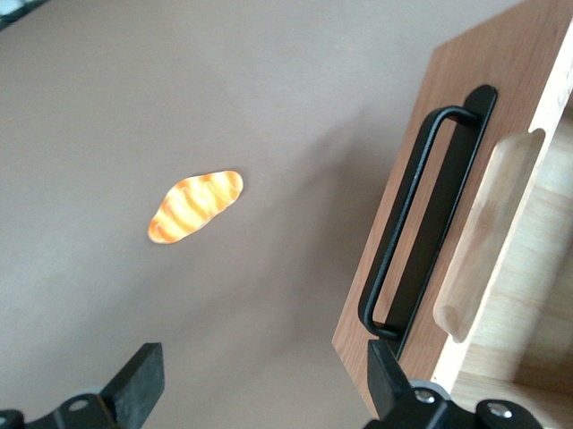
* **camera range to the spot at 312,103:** 48 centimetres
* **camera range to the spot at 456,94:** 27 centimetres
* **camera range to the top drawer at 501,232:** 20 centimetres
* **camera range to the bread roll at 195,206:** 45 centimetres
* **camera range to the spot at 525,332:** 34 centimetres
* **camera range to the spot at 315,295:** 52 centimetres
